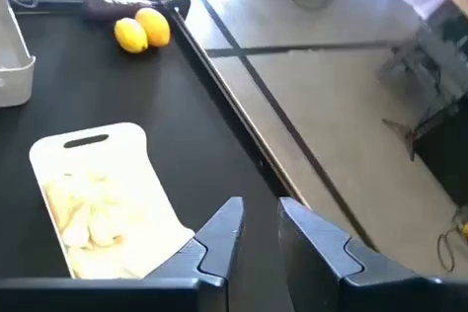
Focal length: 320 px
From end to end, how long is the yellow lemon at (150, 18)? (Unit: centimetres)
7.7 centimeters
